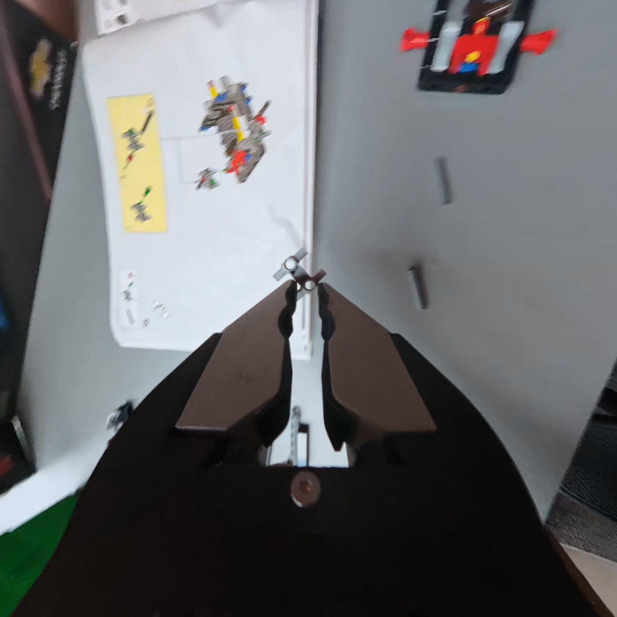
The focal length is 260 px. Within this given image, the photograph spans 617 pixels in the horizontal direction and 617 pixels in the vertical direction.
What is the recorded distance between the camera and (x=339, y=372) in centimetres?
7.9

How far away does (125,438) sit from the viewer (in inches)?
2.45

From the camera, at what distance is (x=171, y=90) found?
20.6 centimetres

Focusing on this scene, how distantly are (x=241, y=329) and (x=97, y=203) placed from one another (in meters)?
0.25

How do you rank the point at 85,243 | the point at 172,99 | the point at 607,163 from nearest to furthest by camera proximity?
the point at 607,163 → the point at 172,99 → the point at 85,243

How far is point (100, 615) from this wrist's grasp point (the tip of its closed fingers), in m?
0.13

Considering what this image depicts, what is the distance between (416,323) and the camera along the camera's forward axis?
7.73 inches

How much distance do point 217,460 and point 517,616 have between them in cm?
5.7

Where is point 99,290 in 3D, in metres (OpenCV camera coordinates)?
(-0.204, -0.018, 0.253)

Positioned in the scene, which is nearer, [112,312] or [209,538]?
[209,538]

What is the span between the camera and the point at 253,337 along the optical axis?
3.67 inches

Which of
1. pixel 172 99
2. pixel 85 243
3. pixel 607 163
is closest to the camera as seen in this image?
pixel 607 163

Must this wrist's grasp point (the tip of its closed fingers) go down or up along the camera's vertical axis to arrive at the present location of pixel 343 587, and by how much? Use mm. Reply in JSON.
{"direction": "down", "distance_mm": 57}

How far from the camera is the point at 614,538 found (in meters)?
0.79

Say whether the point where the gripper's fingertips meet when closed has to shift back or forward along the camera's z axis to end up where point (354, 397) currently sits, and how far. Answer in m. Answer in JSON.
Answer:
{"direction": "back", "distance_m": 0.080}

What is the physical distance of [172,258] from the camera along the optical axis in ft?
0.76

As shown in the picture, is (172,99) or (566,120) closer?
(566,120)

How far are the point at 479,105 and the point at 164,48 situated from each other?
237mm

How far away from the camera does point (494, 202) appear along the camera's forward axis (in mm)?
177

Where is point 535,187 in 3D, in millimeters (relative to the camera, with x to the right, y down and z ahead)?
(150, -80, 171)

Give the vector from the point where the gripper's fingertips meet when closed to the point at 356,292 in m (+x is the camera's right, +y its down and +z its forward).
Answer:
(0.038, 0.003, 0.051)

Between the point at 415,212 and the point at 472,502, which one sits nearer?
the point at 472,502

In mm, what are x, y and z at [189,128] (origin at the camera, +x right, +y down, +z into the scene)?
(-96, -146, 209)

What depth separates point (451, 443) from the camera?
0.06 meters

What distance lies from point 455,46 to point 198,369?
224 mm

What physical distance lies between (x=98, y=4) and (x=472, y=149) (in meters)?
0.33

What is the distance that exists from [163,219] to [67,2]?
21.1 cm
